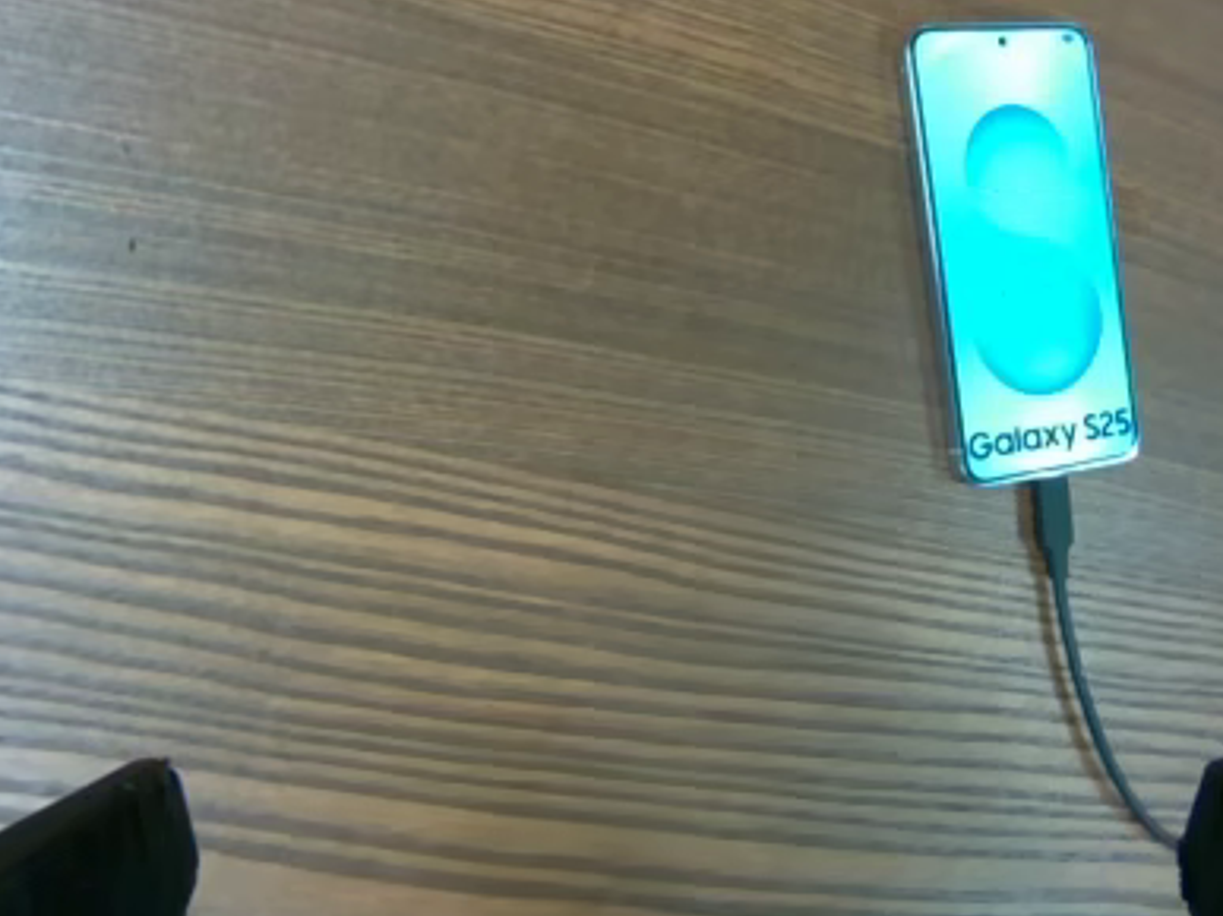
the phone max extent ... 14.5 cm
